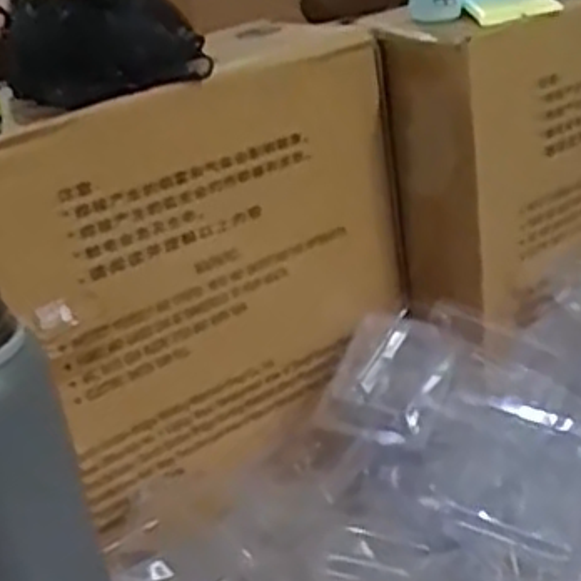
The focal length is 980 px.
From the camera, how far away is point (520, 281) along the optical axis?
65.4cm

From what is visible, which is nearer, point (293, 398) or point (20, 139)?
point (20, 139)

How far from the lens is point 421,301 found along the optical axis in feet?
2.232

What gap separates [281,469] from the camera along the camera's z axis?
0.644 meters

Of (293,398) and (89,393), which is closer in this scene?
(89,393)

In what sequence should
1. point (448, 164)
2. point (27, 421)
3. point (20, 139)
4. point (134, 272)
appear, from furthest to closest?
point (448, 164)
point (134, 272)
point (20, 139)
point (27, 421)

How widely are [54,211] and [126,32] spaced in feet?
0.319

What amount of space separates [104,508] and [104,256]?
5.99 inches

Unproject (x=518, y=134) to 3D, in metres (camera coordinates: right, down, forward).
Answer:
(0.145, -0.099, 0.615)

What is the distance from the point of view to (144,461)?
591 mm

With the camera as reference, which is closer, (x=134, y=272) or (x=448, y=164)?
(x=134, y=272)

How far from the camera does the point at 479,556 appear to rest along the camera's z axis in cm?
50.9

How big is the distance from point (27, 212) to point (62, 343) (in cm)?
7.5

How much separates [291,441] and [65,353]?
175 millimetres

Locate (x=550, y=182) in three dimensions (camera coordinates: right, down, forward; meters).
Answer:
(0.175, -0.073, 0.649)

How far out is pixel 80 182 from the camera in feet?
1.694

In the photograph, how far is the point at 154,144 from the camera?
1.753 feet

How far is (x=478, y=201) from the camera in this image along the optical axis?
24.05 inches

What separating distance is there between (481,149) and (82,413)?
0.283 m

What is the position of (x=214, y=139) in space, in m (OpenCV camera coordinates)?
(-0.042, -0.084, 0.557)

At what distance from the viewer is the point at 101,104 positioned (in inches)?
20.29

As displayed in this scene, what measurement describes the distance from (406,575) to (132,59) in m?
0.301

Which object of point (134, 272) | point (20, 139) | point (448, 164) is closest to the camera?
point (20, 139)
